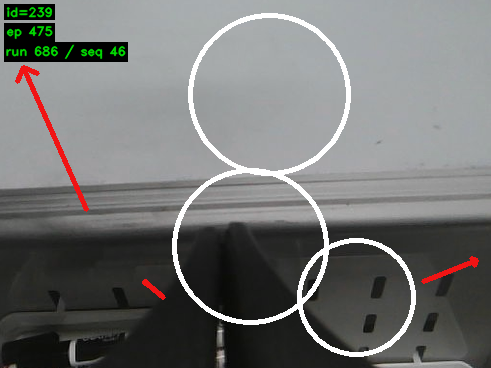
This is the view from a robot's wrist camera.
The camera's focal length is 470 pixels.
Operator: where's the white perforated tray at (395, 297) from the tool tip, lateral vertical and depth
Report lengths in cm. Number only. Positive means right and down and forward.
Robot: [9.3, 10.4, 11.1]
